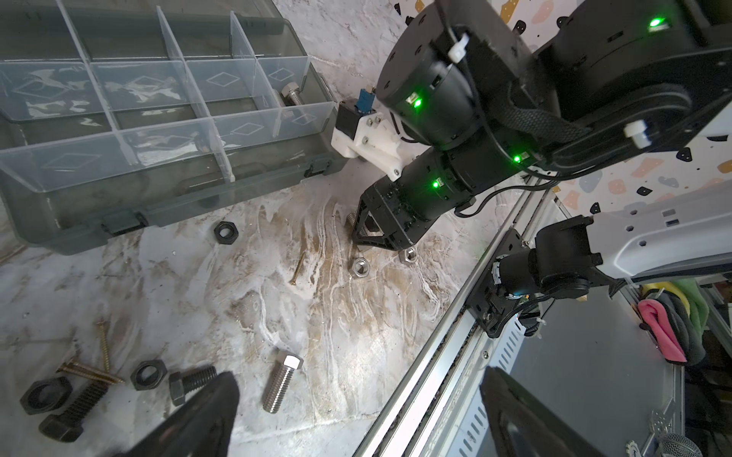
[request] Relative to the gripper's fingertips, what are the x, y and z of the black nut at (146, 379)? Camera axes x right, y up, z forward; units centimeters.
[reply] (-17.8, -5.7, 12.0)
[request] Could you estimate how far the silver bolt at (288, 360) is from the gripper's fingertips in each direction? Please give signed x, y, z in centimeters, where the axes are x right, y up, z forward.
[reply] (-7.0, -5.8, 15.7)
